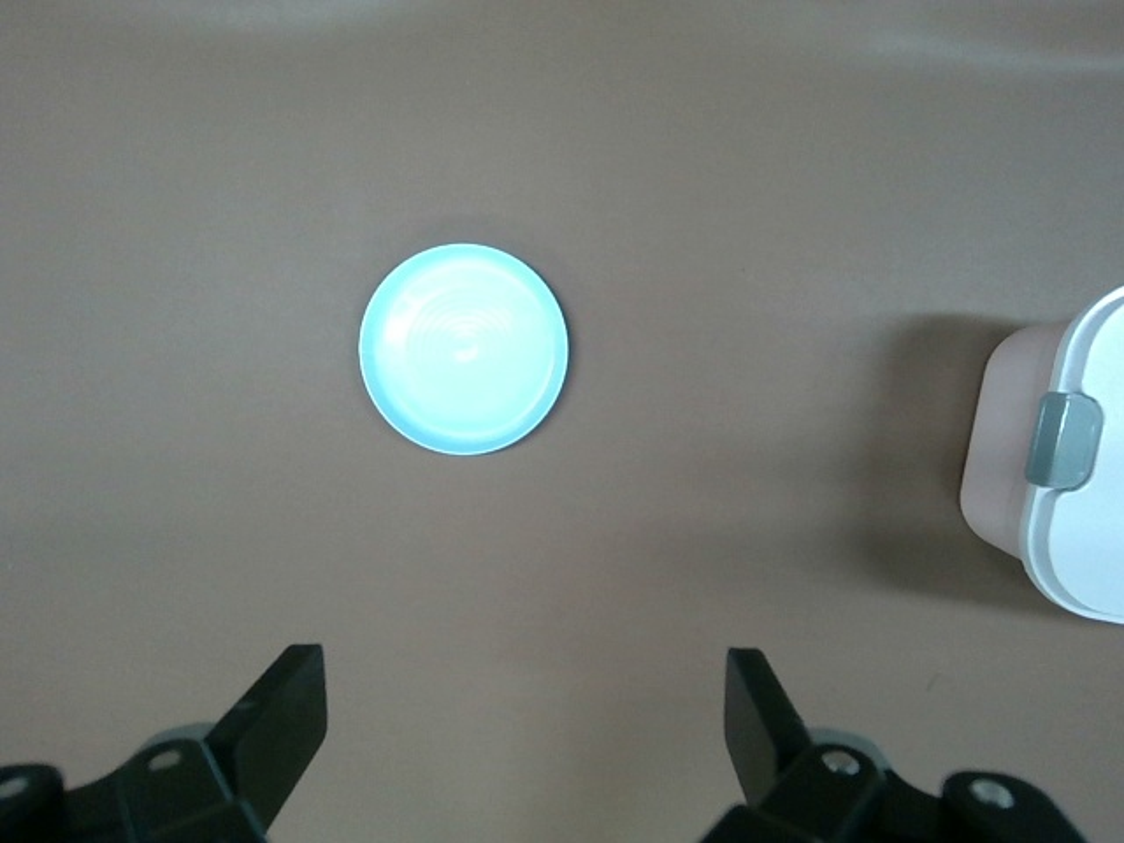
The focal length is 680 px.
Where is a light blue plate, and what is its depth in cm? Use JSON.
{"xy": [462, 334], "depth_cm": 61.2}
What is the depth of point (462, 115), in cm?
60.1
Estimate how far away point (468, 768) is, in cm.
65.2
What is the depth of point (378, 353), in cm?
61.2
